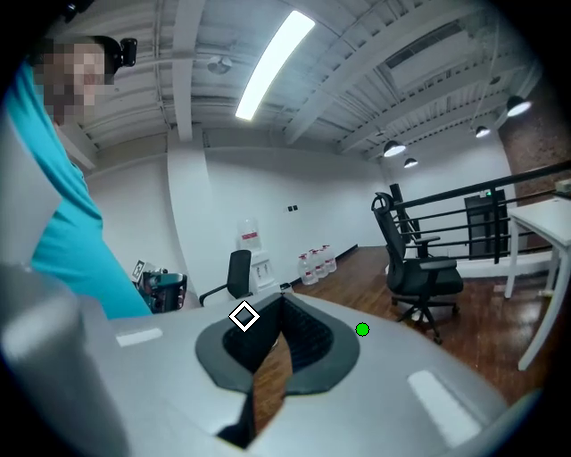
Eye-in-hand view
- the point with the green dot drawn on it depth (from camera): 0.043m
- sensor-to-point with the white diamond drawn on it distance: 0.055m
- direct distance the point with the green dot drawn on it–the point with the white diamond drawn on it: 0.053m
